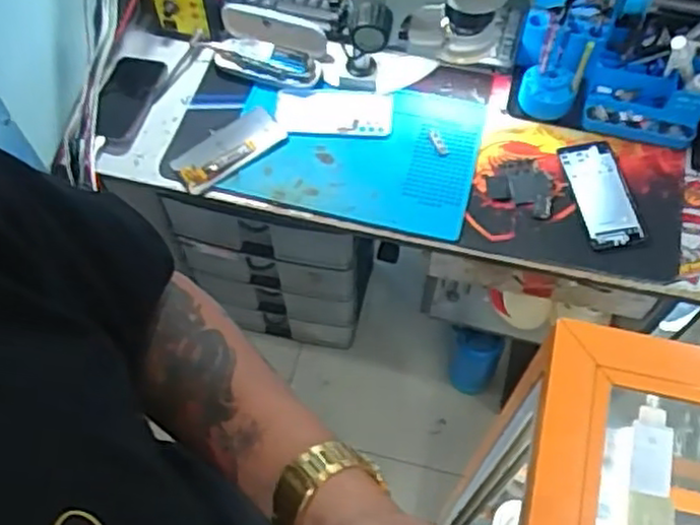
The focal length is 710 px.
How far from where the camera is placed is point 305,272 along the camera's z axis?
1.29m

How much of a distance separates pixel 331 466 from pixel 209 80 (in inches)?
31.47

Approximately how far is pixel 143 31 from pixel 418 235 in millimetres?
516

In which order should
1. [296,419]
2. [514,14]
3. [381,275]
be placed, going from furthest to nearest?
[381,275] → [514,14] → [296,419]

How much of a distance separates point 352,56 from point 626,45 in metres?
0.37

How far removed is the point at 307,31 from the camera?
39.57 inches

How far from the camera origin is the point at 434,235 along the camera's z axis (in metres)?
0.92

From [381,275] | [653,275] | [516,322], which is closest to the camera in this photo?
[653,275]

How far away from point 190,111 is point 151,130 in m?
0.06

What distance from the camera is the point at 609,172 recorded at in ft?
3.13

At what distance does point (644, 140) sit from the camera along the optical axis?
97.2cm

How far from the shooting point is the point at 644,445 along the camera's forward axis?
16.03 inches

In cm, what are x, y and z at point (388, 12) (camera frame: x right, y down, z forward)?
(4.7, -30.5, 87.7)

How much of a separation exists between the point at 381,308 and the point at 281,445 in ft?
4.06

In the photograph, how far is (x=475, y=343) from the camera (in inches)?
51.15

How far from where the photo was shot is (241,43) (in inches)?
40.73

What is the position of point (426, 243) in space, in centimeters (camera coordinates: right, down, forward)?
(9.9, -2.5, 92.1)

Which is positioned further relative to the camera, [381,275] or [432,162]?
[381,275]

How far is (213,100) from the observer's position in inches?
40.14

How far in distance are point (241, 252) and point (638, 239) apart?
673 millimetres

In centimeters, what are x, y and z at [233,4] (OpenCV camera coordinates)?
(-16.6, -36.7, 101.8)

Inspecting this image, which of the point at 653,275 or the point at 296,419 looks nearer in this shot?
the point at 296,419
